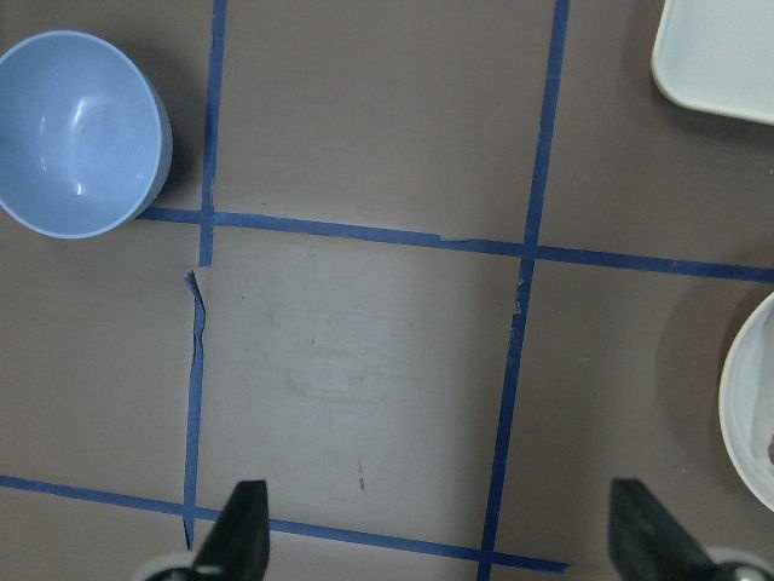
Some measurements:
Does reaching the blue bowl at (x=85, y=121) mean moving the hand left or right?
My answer: left.
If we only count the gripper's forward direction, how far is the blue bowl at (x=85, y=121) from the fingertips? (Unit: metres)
Roughly 0.273 metres ahead of the tips.
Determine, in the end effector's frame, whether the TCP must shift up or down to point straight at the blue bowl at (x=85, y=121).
You'd move up.
